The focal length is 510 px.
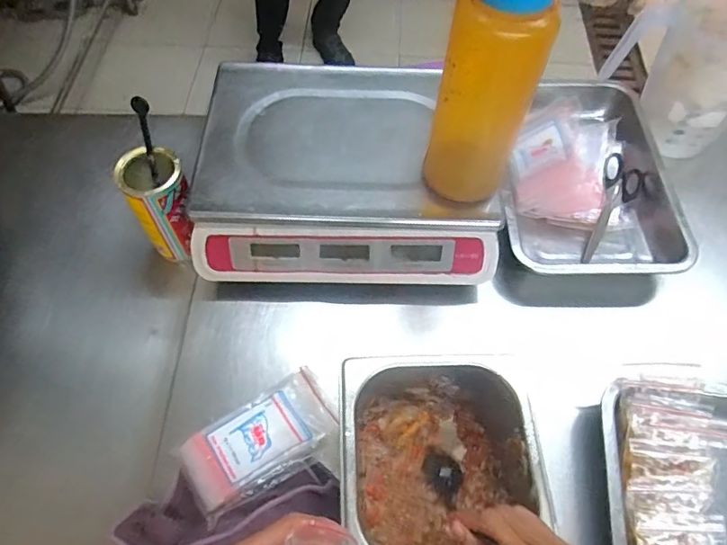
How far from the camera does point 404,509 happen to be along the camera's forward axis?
0.453m

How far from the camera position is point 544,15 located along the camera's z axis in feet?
1.242

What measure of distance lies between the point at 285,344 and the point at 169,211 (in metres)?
0.204

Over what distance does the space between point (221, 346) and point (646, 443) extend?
0.427m

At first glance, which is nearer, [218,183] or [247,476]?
[247,476]

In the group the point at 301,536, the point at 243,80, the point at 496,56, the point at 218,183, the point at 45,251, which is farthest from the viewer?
the point at 45,251

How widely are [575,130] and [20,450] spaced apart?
2.471ft

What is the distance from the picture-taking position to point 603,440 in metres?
0.478

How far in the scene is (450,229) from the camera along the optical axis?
0.532 m

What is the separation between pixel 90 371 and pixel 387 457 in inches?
14.42

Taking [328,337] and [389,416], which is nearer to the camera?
[389,416]

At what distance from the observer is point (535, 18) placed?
379 millimetres

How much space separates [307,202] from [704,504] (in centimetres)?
45.4

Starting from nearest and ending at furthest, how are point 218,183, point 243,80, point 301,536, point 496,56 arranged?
point 301,536, point 496,56, point 218,183, point 243,80

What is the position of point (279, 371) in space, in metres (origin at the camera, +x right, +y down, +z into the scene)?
(-0.089, 0.105, 0.544)

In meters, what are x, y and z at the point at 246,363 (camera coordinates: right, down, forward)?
(-0.124, 0.096, 0.543)

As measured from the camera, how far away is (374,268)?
55.4cm

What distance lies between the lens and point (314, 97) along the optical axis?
22.79 inches

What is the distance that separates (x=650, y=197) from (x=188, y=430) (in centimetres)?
58.9

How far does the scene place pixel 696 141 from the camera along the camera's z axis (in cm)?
65.5

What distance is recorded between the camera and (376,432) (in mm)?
480

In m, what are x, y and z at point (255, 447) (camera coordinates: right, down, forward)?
(-0.100, 0.163, 0.479)

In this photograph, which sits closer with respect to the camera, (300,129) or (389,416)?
(389,416)
